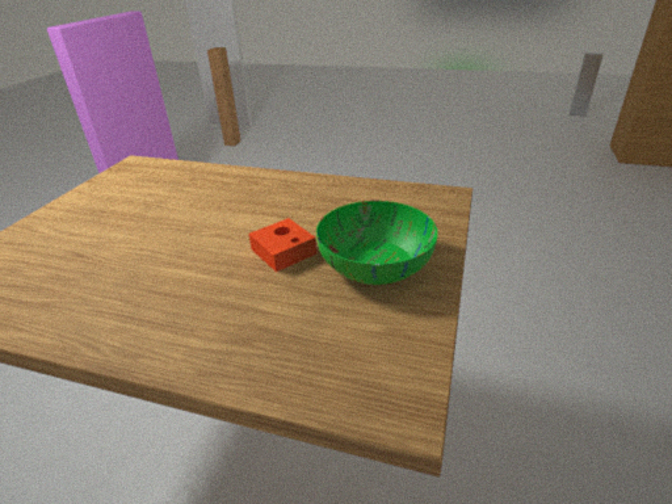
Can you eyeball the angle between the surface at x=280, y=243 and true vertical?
89°
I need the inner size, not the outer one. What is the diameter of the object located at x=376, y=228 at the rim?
17.1 cm
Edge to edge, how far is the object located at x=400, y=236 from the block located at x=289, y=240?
1.3 cm
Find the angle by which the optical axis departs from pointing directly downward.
56°
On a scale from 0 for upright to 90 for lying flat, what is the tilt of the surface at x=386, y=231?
44°
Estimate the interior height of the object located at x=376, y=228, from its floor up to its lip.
5.7 cm
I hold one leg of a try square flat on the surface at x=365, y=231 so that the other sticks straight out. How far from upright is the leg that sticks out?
46°
